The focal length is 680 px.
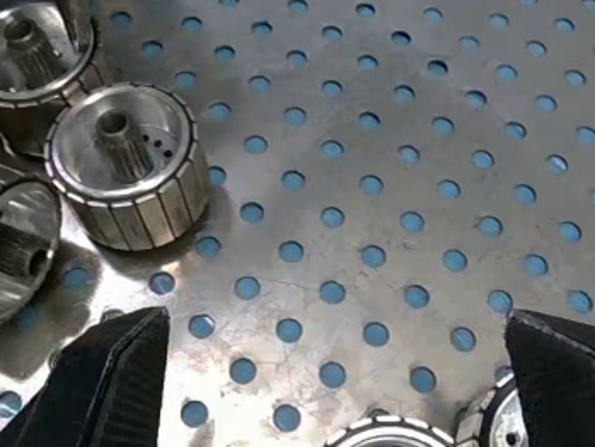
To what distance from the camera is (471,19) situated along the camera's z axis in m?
0.213

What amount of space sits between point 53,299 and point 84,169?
0.110 feet

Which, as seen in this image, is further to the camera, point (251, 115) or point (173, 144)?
point (251, 115)

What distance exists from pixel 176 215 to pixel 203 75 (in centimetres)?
5.6

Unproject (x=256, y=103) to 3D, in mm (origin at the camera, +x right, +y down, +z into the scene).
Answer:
(-12, -34, 193)

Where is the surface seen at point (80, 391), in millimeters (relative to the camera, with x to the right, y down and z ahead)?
(-24, 19, 73)

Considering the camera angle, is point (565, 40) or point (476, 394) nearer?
point (476, 394)

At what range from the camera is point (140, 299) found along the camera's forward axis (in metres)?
0.163

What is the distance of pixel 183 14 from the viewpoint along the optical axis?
0.677 feet

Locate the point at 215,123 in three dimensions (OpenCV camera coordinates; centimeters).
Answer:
(-2.3, -2.8, 18.9)

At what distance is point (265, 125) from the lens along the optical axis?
0.624 ft

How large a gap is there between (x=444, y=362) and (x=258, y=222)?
0.058m

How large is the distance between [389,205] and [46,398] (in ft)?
0.403

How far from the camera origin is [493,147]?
0.192m

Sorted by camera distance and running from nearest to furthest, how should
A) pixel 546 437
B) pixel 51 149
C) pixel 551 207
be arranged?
pixel 546 437 < pixel 51 149 < pixel 551 207

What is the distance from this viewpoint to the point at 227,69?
19.8 centimetres

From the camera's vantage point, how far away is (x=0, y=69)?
0.169 metres

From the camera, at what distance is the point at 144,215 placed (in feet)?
0.501

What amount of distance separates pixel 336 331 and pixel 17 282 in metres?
0.076

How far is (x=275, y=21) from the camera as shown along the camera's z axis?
0.208 metres

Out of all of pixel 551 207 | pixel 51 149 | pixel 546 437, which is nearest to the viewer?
pixel 546 437

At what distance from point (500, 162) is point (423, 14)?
0.181 ft

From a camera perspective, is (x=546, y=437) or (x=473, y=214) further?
(x=473, y=214)
